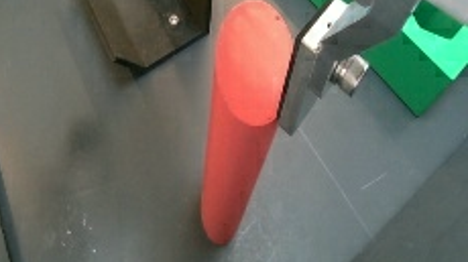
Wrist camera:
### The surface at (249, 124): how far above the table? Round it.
15 cm.

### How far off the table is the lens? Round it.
26 cm.

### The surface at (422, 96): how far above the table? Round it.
2 cm.

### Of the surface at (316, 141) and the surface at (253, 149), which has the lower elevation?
The surface at (316, 141).

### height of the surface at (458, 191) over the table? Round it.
3 cm.

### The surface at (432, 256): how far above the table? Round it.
4 cm.

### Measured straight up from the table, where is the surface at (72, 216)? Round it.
0 cm.

